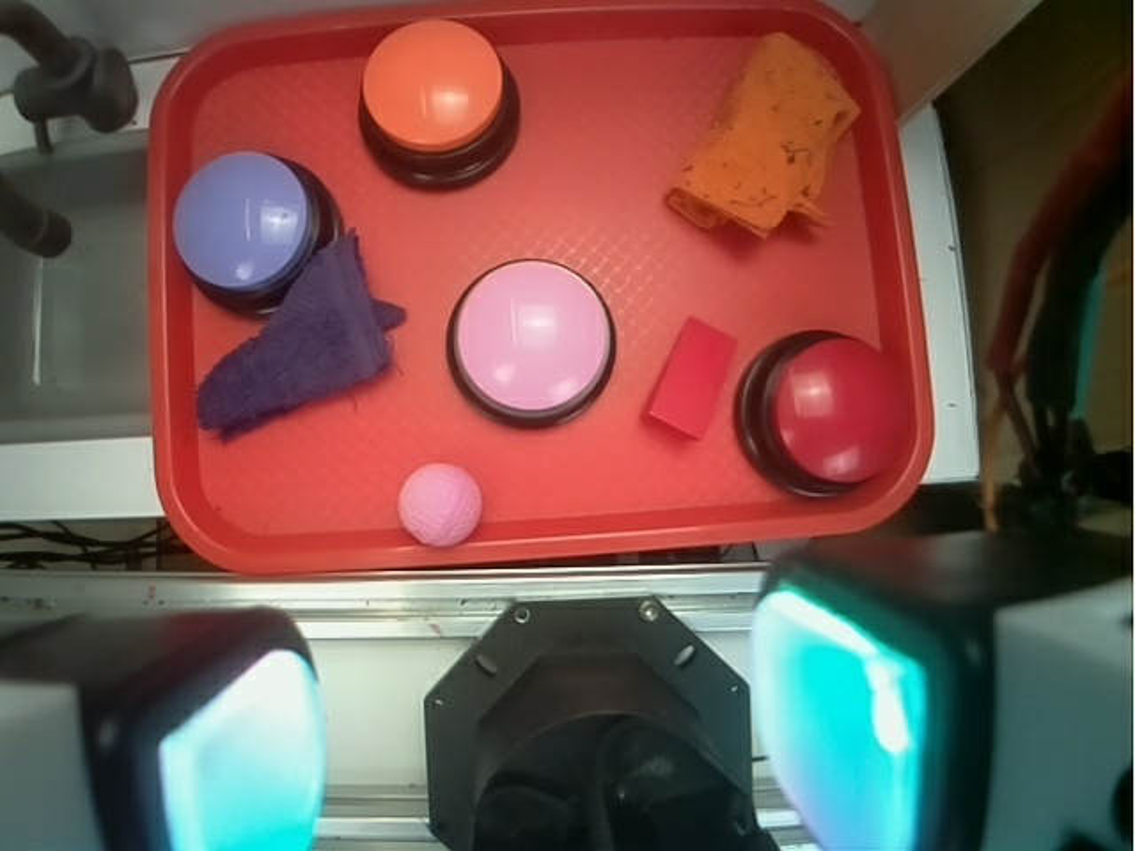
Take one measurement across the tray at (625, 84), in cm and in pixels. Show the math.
Actual size ≈ 40.9 cm
Edge pixels: (151, 302), (913, 257)
Size in pixels = √((913 - 151)² + (302 - 257)²) = 763 px
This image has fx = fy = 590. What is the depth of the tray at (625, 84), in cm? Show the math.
Depth = focal length · actual size / size in pixels = 590 · 40.9 / 763 = 31.6 cm
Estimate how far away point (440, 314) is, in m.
0.31
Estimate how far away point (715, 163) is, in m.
0.29
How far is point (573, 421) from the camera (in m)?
0.31
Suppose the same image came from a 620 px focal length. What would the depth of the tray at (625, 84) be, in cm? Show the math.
Depth = focal length · actual size / size in pixels = 620 · 40.9 / 763 = 33.2 cm
